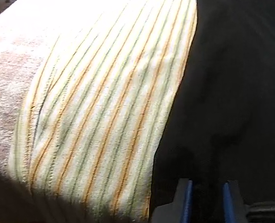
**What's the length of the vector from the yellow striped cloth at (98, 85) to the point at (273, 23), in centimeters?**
They're about 22.3 cm apart.

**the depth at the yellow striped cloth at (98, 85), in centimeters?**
16.5 cm from the camera.

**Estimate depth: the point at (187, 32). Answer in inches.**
8.5 in or so.

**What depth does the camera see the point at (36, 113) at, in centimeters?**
I'd say 14.9 cm.

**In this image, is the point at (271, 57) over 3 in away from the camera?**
yes

